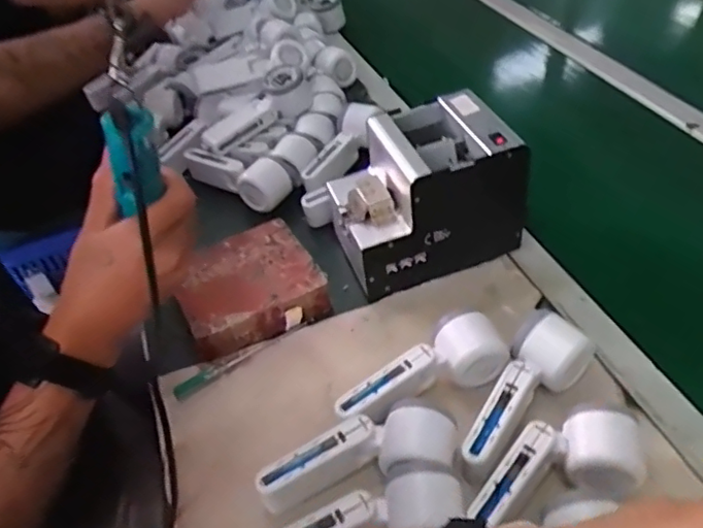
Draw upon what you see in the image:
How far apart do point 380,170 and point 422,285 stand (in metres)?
0.129

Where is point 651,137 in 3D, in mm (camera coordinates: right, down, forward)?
(597, -251, 1207)

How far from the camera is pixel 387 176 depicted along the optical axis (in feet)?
2.060

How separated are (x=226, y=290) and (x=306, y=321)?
0.287ft

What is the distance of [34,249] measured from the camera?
1.192 m

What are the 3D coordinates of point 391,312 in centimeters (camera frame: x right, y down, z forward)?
(4.1, 5.1, 63.5)

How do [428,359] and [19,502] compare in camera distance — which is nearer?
[19,502]

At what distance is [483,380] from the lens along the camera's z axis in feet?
1.783

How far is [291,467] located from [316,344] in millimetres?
161

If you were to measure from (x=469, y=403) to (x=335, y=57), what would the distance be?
1.894ft

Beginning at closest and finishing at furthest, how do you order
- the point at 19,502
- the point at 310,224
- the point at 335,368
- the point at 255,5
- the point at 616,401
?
the point at 19,502 < the point at 616,401 < the point at 335,368 < the point at 310,224 < the point at 255,5

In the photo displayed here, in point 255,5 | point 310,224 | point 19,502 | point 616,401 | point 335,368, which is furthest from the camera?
point 255,5

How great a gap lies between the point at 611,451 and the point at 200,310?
15.32 inches

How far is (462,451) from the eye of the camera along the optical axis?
480 millimetres

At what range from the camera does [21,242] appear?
3.774ft

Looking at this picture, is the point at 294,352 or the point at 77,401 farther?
the point at 294,352

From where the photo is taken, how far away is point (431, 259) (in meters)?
0.631

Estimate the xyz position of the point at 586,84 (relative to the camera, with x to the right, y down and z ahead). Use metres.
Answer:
(0.580, -0.445, 1.502)

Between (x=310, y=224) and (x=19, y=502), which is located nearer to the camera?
(x=19, y=502)

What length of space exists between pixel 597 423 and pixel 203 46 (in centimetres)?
76.4

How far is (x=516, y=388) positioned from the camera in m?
0.509

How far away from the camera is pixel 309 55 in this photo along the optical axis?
894mm

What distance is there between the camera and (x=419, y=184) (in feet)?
1.837
